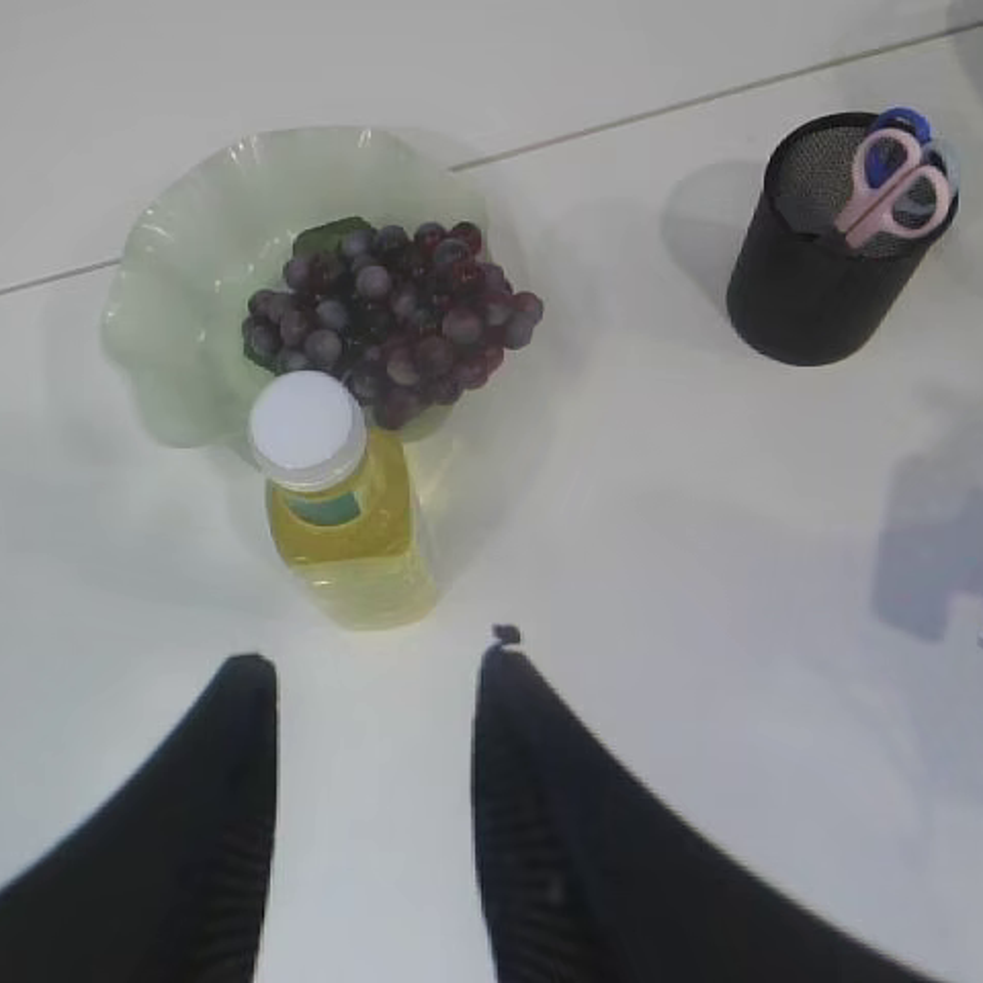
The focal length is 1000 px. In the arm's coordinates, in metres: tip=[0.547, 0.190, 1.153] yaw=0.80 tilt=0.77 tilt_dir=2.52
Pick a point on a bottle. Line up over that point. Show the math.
Bottle: at (345, 515)
Going straight down, the gripper lands at: (482, 849)
Error right in the image ≈ -0.044 m
Error up in the image ≈ 0.117 m
Image right, in the arm's axes = (cos(yaw), sin(yaw)) = (cos(0.80), sin(0.80)) = (0.697, 0.717)
Image up, in the arm's axes = (-sin(yaw), cos(yaw)) = (-0.717, 0.697)
Move = error right × image right + error up × image up = -0.044 × (0.697, 0.717) + 0.117 × (-0.717, 0.697) = (-0.115, 0.050) m
Target = tip + move = (0.547, 0.190) + (-0.115, 0.050) = (0.432, 0.240) m
Distance to move = √((-0.115)² + 0.050²) = 0.125 m
Lined up before the move (within 0.02 m)? 0.125 ≥ 0.02, so no
